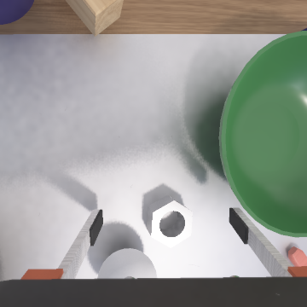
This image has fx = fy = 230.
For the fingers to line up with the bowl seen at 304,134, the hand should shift 0.132 meters to the right.
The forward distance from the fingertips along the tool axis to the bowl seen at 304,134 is 0.060 meters.
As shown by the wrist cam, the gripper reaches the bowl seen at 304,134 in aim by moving up.
